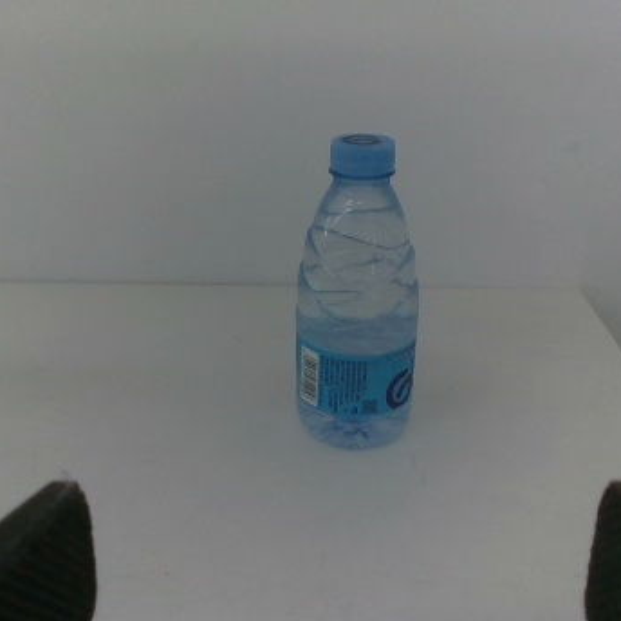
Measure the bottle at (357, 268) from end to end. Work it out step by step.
Physical size ≈ 16.7 cm
Endpoints: (357, 134), (357, 448)
Apparent size = 448 − 134 = 314 px
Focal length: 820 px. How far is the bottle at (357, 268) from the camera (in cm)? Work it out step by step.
Depth = focal length × physical size / apparent size = 820 × 16.7 / 314 = 43.6 cm
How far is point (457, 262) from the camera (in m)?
0.645
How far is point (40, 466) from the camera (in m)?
0.425
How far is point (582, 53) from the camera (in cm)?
57.0
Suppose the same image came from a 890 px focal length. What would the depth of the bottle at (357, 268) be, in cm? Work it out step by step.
Depth = focal length × physical size / apparent size = 890 × 16.7 / 314 = 47.3 cm
